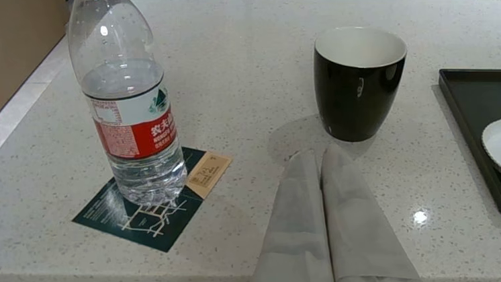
Centring the bottle horizontally in the photo means moving it to the right.
For the mug seen at (360, 52) to end up where the bottle seen at (118, 69) is, the camera-frame move is 20.0 cm to the left, 6.1 cm down and 16.1 cm back.
